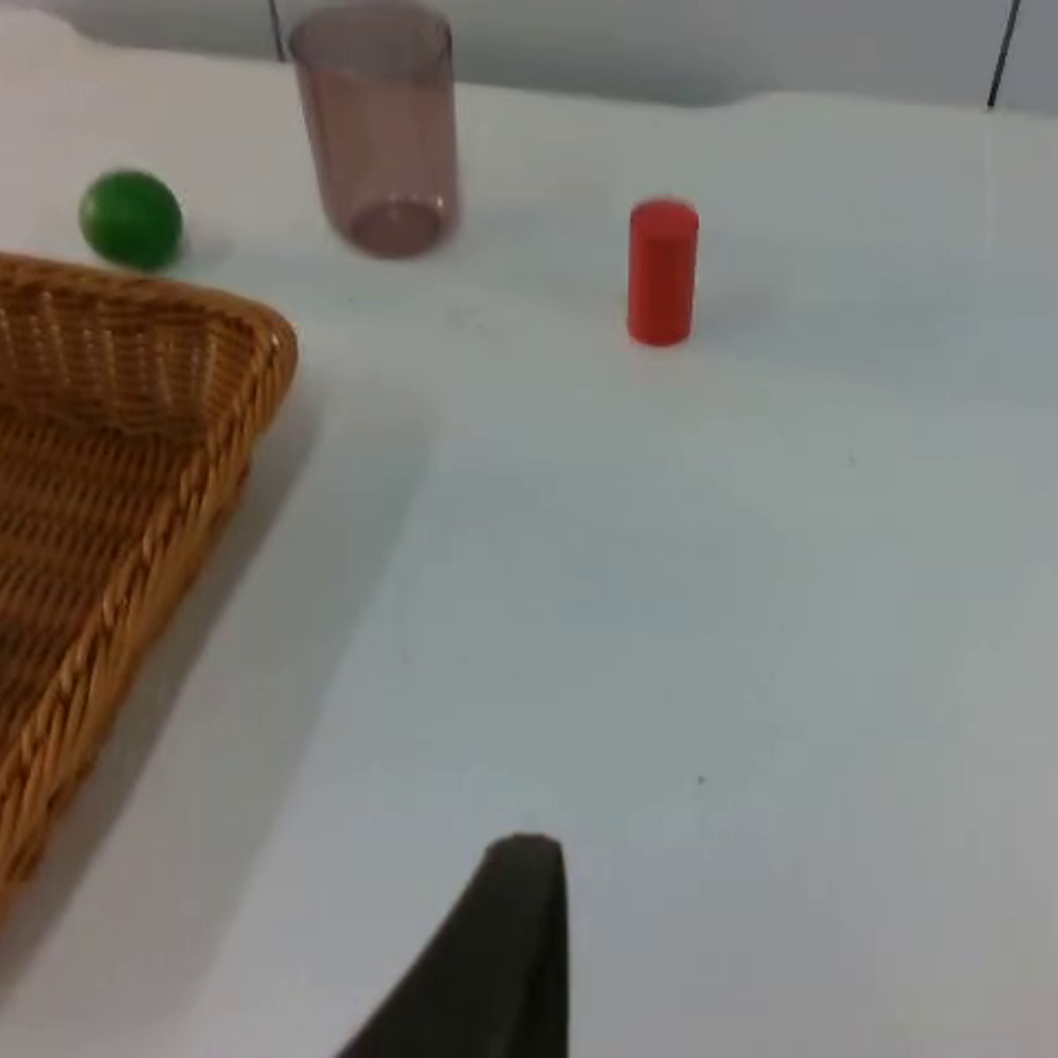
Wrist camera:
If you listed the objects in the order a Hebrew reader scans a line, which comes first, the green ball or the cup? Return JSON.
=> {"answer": "the cup"}
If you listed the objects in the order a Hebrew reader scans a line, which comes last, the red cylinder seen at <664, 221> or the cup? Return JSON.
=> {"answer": "the cup"}
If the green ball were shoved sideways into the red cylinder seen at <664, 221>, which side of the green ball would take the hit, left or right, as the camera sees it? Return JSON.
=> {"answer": "right"}
